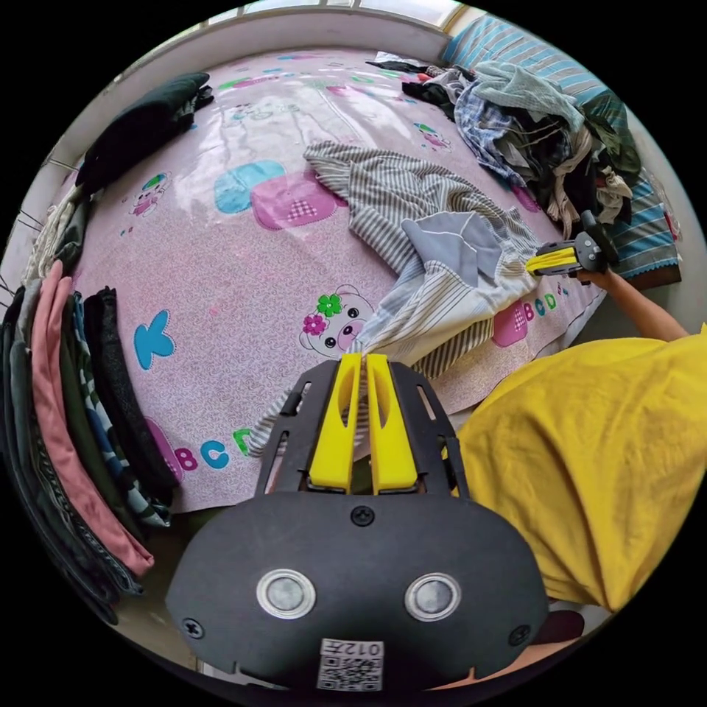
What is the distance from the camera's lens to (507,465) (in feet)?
0.710

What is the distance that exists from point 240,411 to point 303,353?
5.76 inches

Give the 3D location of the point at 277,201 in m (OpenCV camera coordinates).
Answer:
(-0.159, -0.317, 0.324)

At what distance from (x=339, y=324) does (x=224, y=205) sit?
35.7 cm

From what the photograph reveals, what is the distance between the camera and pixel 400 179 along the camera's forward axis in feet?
1.137

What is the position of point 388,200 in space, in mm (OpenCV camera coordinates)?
(64, -320, 341)

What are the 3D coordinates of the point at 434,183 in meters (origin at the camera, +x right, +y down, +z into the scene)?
(0.179, -0.407, 0.352)

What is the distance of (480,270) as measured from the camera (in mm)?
376

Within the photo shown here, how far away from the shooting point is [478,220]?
365 millimetres

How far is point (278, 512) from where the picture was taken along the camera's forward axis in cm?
4.6

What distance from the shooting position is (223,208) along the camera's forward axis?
0.301 meters

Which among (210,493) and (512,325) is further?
(512,325)

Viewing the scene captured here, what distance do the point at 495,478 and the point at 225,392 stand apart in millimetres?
437

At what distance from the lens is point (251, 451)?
11.93 inches

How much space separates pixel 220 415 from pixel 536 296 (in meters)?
0.816

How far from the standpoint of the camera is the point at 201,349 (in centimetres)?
29.9

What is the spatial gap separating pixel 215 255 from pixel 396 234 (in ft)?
1.130

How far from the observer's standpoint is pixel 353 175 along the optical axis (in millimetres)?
328

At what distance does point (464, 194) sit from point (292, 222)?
16.15 inches
